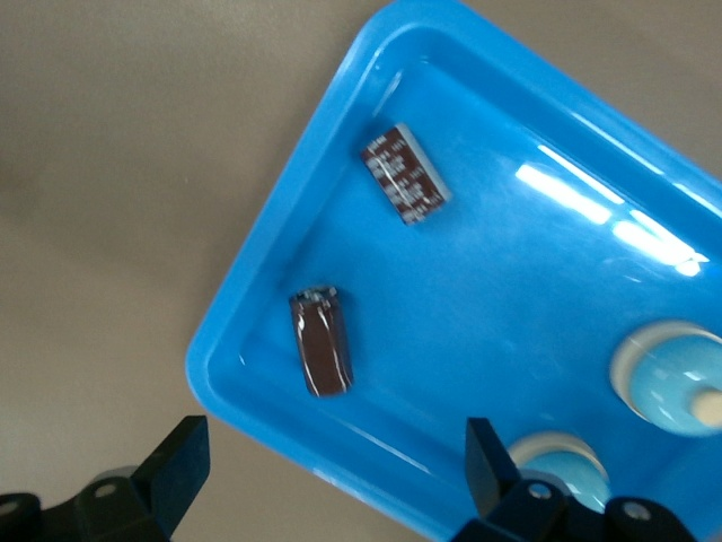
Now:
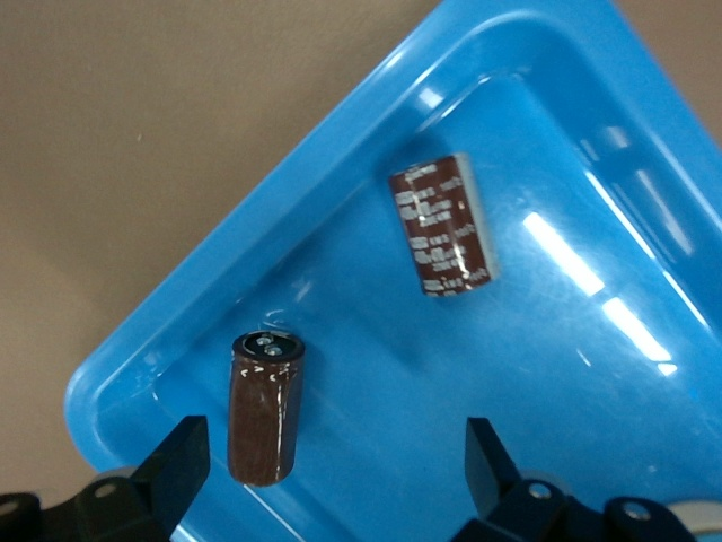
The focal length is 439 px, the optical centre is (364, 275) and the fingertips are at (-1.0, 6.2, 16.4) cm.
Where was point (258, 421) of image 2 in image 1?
[319, 347]
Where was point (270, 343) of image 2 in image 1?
[313, 293]
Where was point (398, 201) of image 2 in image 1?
[370, 167]
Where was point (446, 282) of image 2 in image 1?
[416, 211]
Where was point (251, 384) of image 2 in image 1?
[307, 322]
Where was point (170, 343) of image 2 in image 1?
[245, 315]
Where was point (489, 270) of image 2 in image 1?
[441, 194]
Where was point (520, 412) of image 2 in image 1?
[505, 293]
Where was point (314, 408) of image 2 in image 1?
[358, 337]
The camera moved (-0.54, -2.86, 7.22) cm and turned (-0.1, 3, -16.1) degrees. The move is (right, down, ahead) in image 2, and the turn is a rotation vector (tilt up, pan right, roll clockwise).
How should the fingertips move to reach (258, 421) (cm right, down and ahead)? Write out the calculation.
Same point in image 1: (319, 347)
Lens distortion: small
Without the rotation = (319, 347) rotated by (0.1, -3, 16.1) degrees = (278, 328)
Shift in y = 328 - 421 = -93 px
Pixels from centre = 328 - 275 = 53 px
Depth = (focal length * move down - pixels from centre * move ahead) / shift = (439 * (-2.86) - 53 * 7.22) / (-93) = (-1255.54 - 382.66) / (-93) = -1638.2 / (-93) = 17.6 cm
Right of the camera = (x - centre x) * depth / focal length = (258 - 364) * 17.6 / 439 = -4.2 cm
Down from the camera = (y - centre y) * depth / focal length = (421 - 275) * 17.6 / 439 = 5.9 cm
Offset = (right, down, depth) - fingertips = (-4.2, 5.9, 17.6) - (-1.0, 6.2, 16.4) = (-3.2, -0.3, 1.2) cm
Between the fingers? maybe
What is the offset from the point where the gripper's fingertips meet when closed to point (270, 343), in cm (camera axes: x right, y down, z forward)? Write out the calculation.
Same point in image 1: (313, 293)
Lens distortion: small
Without the rotation = (313, 293) rotated by (0.1, -3, 16.1) degrees = (287, 274)
Shift in y = 274 - 343 = -69 px
Pixels from centre = 274 - 275 = -1 px
Depth = (focal length * move down - pixels from centre * move ahead) / shift = (439 * (-2.86) - (-1) * 7.22) / (-69) = (-1255.54 - (-7.22)) / (-69) = -1248.32 / (-69) = 18.1 cm
Right of the camera = (x - centre x) * depth / focal length = (270 - 364) * 18.1 / 439 = -3.9 cm
Down from the camera = (y - centre y) * depth / focal length = (343 - 275) * 18.1 / 439 = 2.8 cm
Offset = (right, down, depth) - fingertips = (-3.9, 2.8, 18.1) - (-1.0, 6.2, 16.4) = (-2.9, -3.4, 1.7) cm
Between the fingers? no
